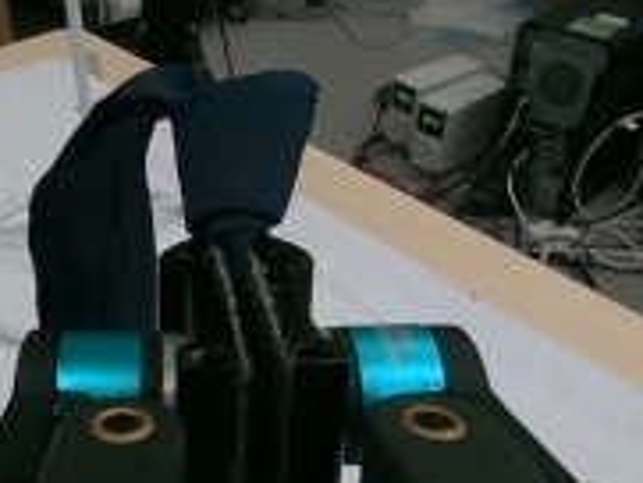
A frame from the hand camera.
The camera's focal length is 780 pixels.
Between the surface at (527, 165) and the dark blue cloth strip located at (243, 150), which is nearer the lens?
dark blue cloth strip located at (243, 150)
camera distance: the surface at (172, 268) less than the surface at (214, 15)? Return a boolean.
true
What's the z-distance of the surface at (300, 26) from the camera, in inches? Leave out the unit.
100.0
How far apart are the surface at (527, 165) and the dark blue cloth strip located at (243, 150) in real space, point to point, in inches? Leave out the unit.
62.0
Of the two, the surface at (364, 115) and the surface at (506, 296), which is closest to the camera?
surface at (506, 296)
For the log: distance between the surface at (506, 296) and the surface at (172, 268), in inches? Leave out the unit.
12.4
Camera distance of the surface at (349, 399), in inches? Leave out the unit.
3.4
